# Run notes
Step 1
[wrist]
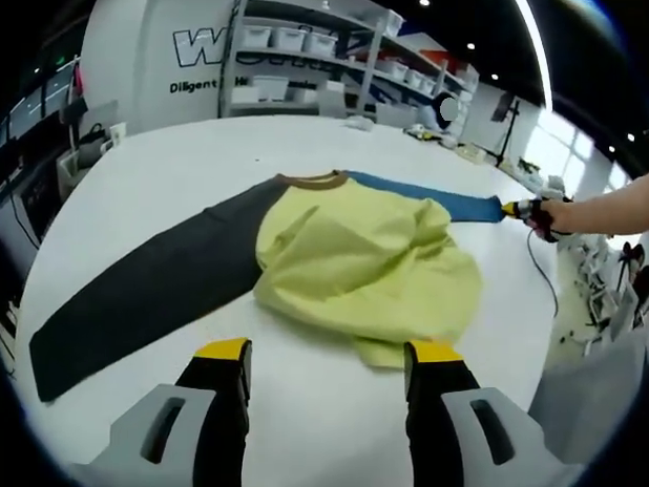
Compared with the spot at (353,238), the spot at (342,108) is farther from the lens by 1.85 metres.
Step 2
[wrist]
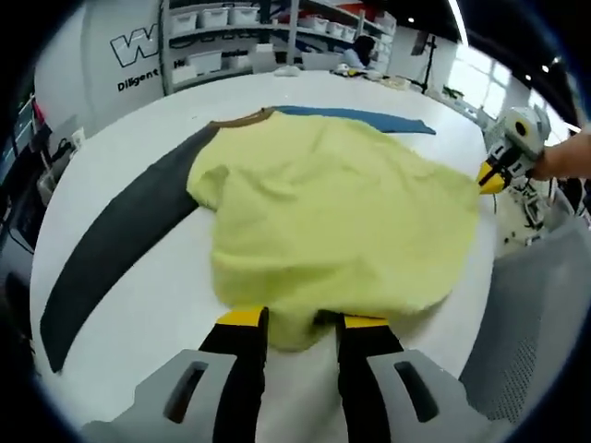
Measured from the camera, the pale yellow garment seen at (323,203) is 0.18 metres away.
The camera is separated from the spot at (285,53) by 2.10 metres.
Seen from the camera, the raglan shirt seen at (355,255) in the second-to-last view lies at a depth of 0.19 metres.
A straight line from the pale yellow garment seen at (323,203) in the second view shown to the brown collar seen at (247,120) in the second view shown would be 0.24 metres long.
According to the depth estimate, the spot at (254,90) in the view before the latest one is 1.61 metres from the camera.
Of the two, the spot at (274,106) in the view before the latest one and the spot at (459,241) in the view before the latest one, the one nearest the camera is the spot at (459,241) in the view before the latest one.
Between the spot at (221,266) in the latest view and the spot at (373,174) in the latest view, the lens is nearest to the spot at (221,266) in the latest view.
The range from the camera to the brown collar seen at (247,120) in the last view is 0.31 metres.
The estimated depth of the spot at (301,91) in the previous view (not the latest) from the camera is 1.99 metres.
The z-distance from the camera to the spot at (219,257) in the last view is 0.13 metres.
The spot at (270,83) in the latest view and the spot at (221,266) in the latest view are 0.77 metres apart.
